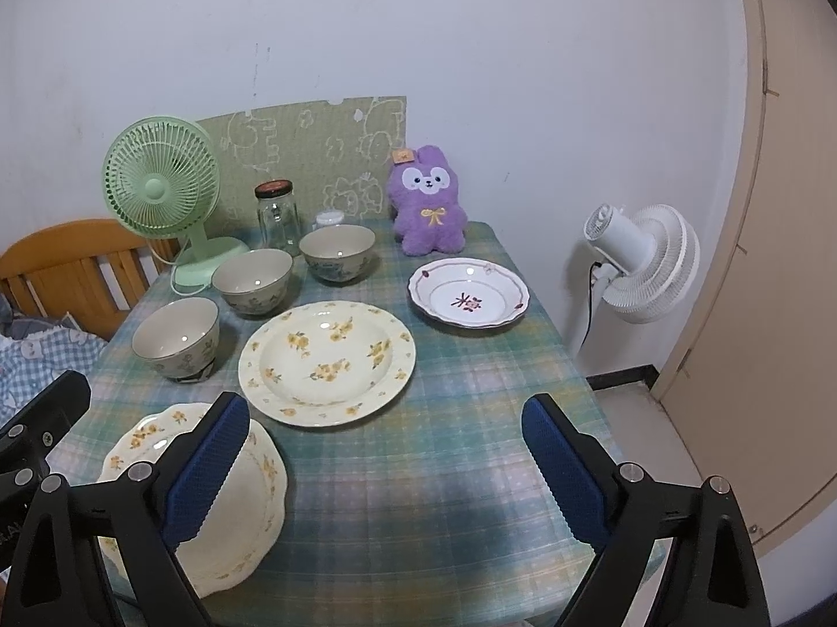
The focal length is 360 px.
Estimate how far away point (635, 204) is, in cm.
76.7
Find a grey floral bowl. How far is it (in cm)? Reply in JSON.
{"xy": [337, 265], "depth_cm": 52.9}
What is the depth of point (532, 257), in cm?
85.3
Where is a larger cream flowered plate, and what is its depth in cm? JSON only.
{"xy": [324, 364], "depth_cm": 43.0}
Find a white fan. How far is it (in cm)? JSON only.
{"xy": [649, 249], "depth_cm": 61.1}
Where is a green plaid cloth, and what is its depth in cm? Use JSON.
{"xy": [423, 523], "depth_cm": 26.7}
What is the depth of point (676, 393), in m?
1.01
